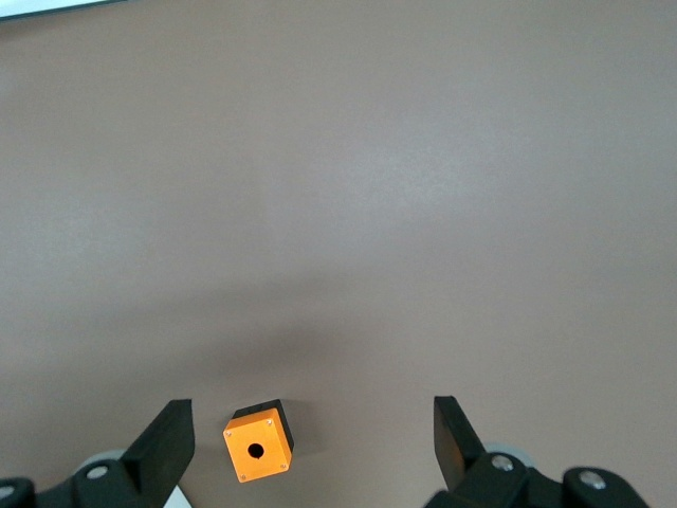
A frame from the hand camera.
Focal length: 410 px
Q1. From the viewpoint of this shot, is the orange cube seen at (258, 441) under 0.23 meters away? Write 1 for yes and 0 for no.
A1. 0

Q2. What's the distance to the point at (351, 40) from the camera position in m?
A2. 0.565 meters

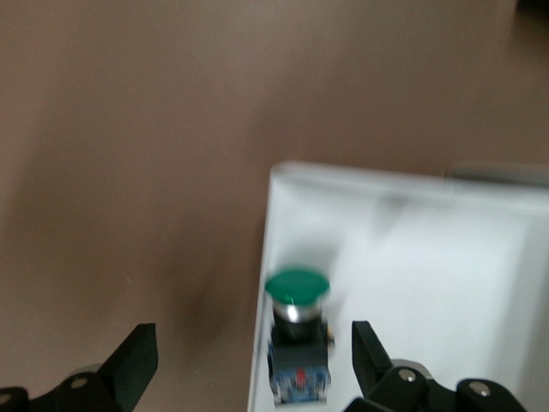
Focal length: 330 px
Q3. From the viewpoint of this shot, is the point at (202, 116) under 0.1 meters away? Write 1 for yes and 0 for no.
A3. 0

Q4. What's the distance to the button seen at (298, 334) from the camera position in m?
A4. 0.250 meters

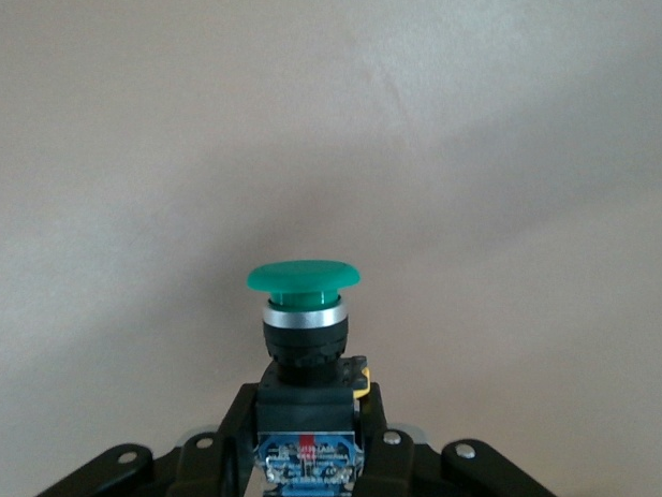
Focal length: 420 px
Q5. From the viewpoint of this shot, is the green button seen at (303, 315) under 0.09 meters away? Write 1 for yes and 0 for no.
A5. 0

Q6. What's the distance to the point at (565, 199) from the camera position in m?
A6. 0.271 meters

